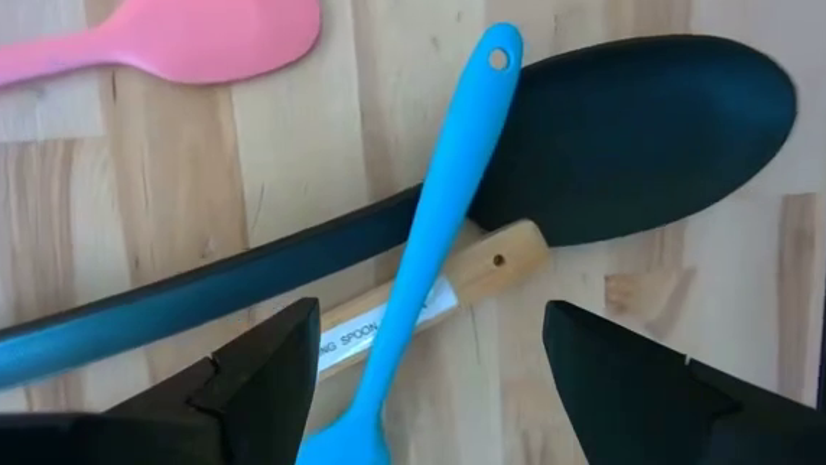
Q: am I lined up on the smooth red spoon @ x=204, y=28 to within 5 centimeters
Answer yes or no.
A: No
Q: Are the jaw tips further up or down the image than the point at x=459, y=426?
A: Up
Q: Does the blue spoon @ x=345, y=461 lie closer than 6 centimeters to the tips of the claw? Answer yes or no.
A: No
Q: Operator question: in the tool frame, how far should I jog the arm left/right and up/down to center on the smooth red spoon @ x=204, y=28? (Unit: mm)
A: Left 71 millimeters / up 67 millimeters
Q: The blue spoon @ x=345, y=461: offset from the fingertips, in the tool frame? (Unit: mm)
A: Left 28 millimeters / down 86 millimeters / forward 41 millimeters
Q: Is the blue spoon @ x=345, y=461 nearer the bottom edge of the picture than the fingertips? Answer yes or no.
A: Yes
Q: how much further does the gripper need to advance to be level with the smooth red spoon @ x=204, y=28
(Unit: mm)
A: 67 millimeters
